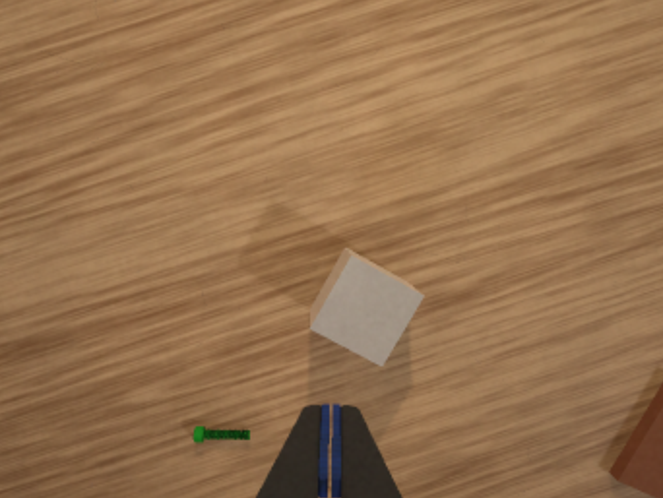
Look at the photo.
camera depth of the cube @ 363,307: 0.229 m
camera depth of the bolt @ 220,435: 0.270 m
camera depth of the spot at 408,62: 0.260 m
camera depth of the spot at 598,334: 0.281 m
